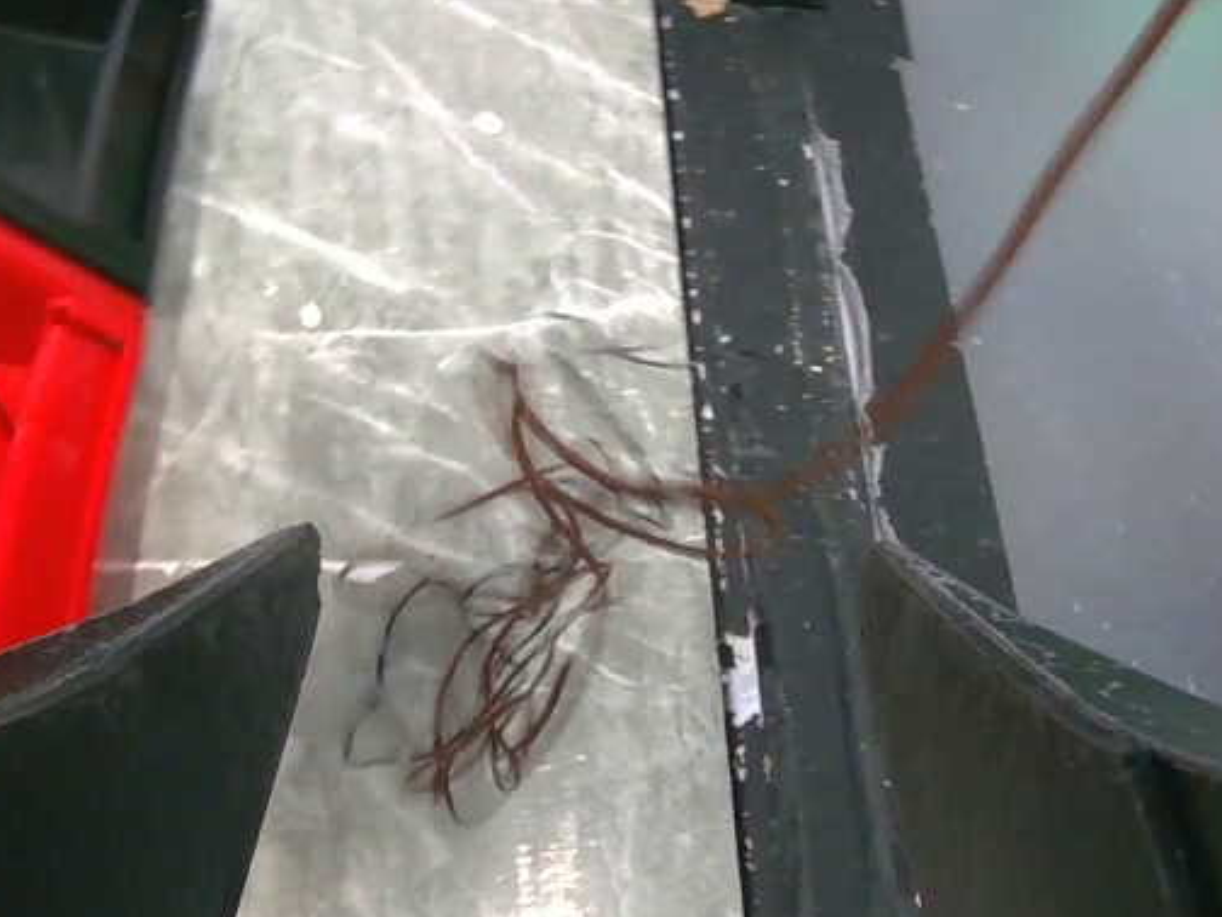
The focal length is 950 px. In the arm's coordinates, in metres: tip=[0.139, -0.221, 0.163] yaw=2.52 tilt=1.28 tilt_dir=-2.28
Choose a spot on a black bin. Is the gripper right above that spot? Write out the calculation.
Black bin: at (27, 27)
Where the gripper would land: (473, 689)
Offset right in the image ~ -0.166 m
Offset up in the image ~ 0.208 m
Image right, in the arm's axes = (cos(yaw), sin(yaw)) = (cos(2.52), sin(2.52)) = (-0.813, 0.582)
Image up, in the arm's axes = (-sin(yaw), cos(yaw)) = (-0.582, -0.813)
Move = offset right * image right + offset up * image up = -0.166 * (-0.813, 0.582) + 0.208 * (-0.582, -0.813) = (0.014, -0.266) m
New position = tip + move = (0.139, -0.221) + (0.014, -0.266) = (0.153, -0.487) m
Distance to move = sqrt(0.014**2 + (-0.266)**2) = 0.266 m
Lined up (within 0.02 m)? 0.266 >= 0.02, so no
